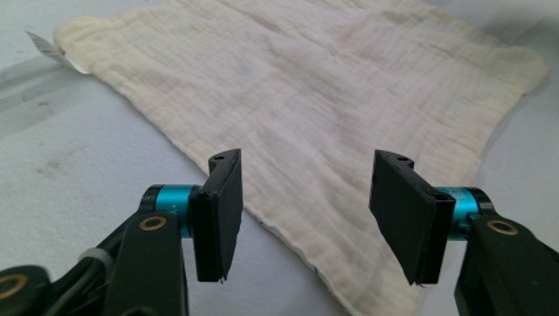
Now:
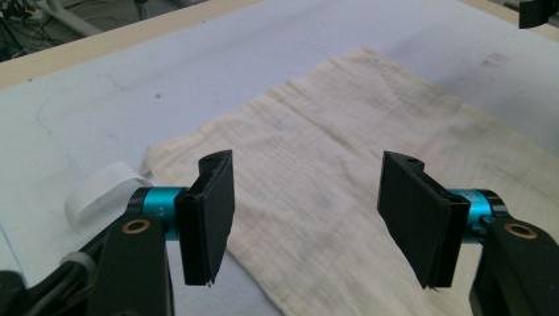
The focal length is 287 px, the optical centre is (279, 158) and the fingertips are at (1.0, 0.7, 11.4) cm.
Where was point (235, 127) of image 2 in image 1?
[160, 16]
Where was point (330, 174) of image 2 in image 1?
[253, 50]
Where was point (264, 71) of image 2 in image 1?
out of view
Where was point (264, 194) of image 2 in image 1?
[182, 66]
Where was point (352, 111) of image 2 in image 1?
[286, 4]
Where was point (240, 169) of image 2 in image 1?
[159, 48]
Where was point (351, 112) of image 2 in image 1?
[285, 5]
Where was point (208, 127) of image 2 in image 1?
[130, 14]
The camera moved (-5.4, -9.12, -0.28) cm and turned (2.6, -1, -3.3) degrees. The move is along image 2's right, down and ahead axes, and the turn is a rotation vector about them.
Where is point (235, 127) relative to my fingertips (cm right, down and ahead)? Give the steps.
In image 1: (160, 16)
Lens distortion: small
With the camera's turn undone = (160, 16) rotated by (-2.6, 1, 3.3) degrees = (176, 27)
Parallax in y = 27 - 127 = -100 px
Pixels from centre = 27 - 158 = -131 px
Depth = (focal length * move down - pixels from centre * move ahead) / parallax = (287 * (-9.12) - (-131) * (-0.28)) / (-100) = (-2617.44 - 36.68) / (-100) = -2654.12 / (-100) = 26.5 cm
Right of the camera = (x - centre x) * depth / focal length = (235 - 279) * 26.5 / 287 = -4.1 cm
Down from the camera = (y - centre y) * depth / focal length = (127 - 158) * 26.5 / 287 = -2.9 cm
From the fingertips = (right, down, depth) - fingertips = (-4.1, -2.9, 26.5) - (1.0, 0.7, 11.4) = (-5.1, -3.6, 15.1) cm
Between the fingers? no
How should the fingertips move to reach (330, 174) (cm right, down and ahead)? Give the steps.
In image 1: (253, 50)
Lens distortion: small
With the camera's turn undone = (253, 50) rotated by (-2.6, 1, 3.3) degrees = (264, 64)
Parallax in y = 64 - 174 = -110 px
Pixels from centre = 64 - 158 = -94 px
Depth = (focal length * move down - pixels from centre * move ahead) / parallax = (287 * (-9.12) - (-94) * (-0.28)) / (-110) = (-2617.44 - 26.32) / (-110) = -2643.76 / (-110) = 24.0 cm
Right of the camera = (x - centre x) * depth / focal length = (330 - 279) * 24.0 / 287 = 4.3 cm
Down from the camera = (y - centre y) * depth / focal length = (174 - 158) * 24.0 / 287 = 1.3 cm
From the fingertips = (right, down, depth) - fingertips = (4.3, 1.3, 24.0) - (1.0, 0.7, 11.4) = (3.3, 0.6, 12.6) cm
Between the fingers? no
